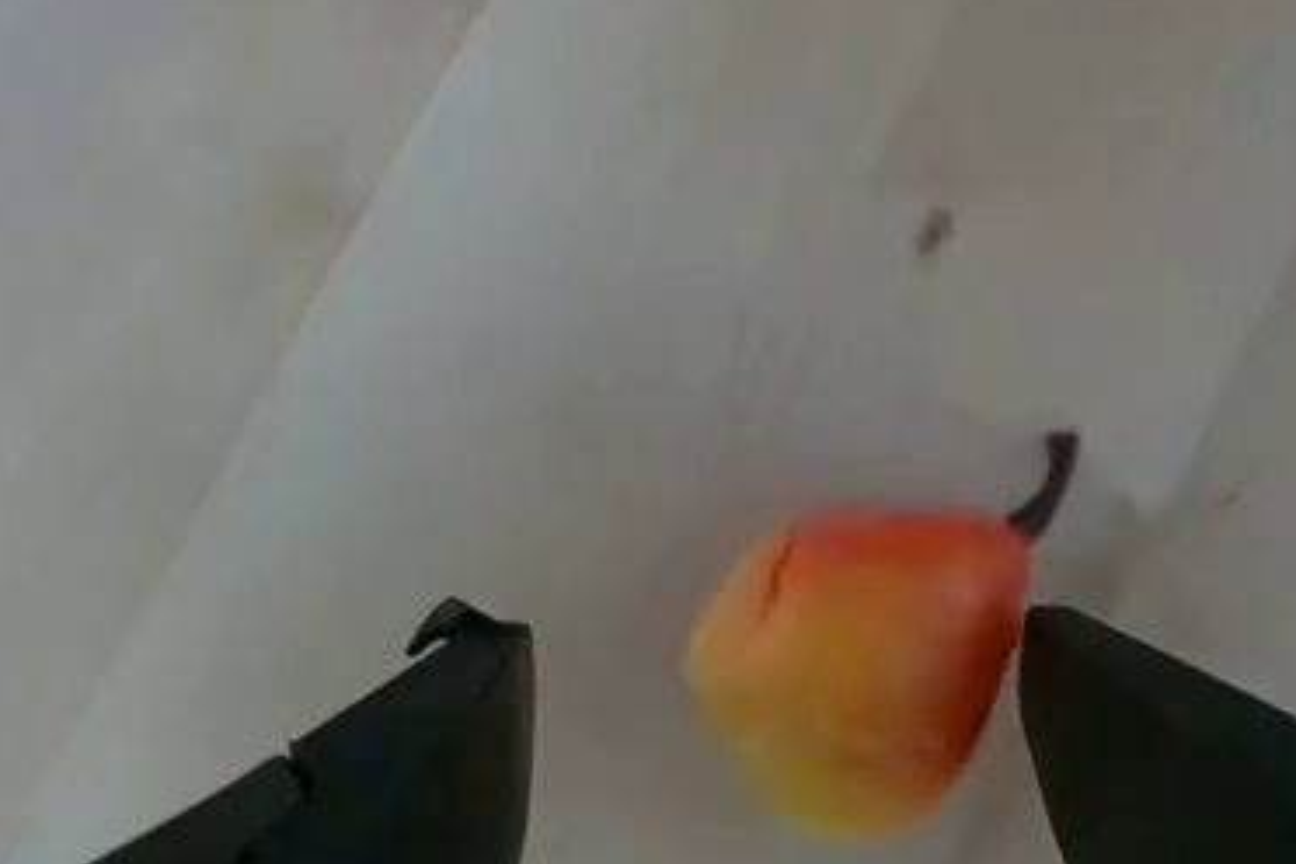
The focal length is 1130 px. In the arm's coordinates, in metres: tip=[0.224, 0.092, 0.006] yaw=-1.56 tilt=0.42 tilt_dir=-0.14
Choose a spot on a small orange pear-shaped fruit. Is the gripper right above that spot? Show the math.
Small orange pear-shaped fruit: at (862, 667)
Where the gripper would land: (774, 646)
Error right in the picture ≈ 0.007 m
Error up in the picture ≈ -0.001 m
Picture right, in the arm's axes = (cos(yaw), sin(yaw)) = (cos(-1.56), sin(-1.56)) = (0.011, -1.000)
Picture up, in the arm's axes = (-sin(yaw), cos(yaw)) = (1.000, 0.011)
Move = error right × picture right + error up × picture up = 0.007 × (0.011, -1.000) + (-0.001) × (1.000, 0.011) = (-0.001, -0.007) m
Goal = tip + move = (0.224, 0.092) + (-0.001, -0.007) = (0.223, 0.085) m
Distance to move = √((-0.001)² + (-0.007)²) = 0.007 m
Lined up (within 0.02 m)? 0.007 < 0.02, so yes
